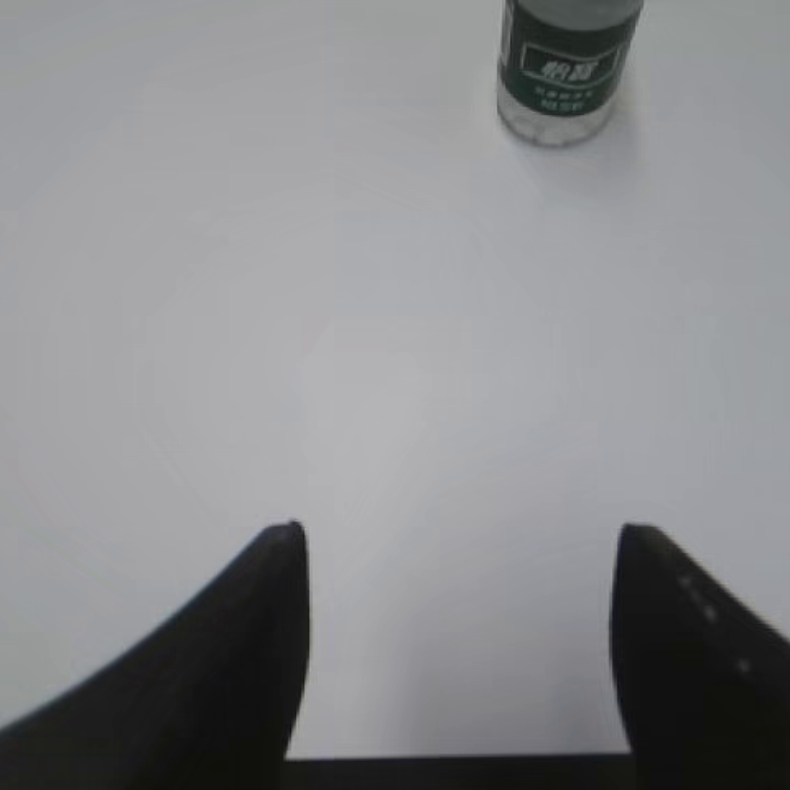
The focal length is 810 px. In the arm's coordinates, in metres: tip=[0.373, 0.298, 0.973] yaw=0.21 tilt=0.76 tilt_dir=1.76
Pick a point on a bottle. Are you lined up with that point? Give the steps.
Bottle: pixel (565, 48)
Going straight down, the gripper lands at: (439, 663)
Offset right in the picture ≈ 0.049 m
Offset up in the picture ≈ 0.237 m
Picture right, in the arm's axes = (cos(yaw), sin(yaw)) = (cos(0.21), sin(0.21)) = (0.978, 0.208)
Picture up, in the arm's axes = (-sin(yaw), cos(yaw)) = (-0.208, 0.978)
Move = offset right × picture right + offset up × picture up = 0.049 × (0.978, 0.208) + 0.237 × (-0.208, 0.978) = (-0.001, 0.242) m
New position = tip + move = (0.373, 0.298) + (-0.001, 0.242) = (0.372, 0.540) m
Distance to move = √((-0.001)² + 0.242²) = 0.242 m
Lined up (within 0.02 m)? 0.242 ≥ 0.02, so no
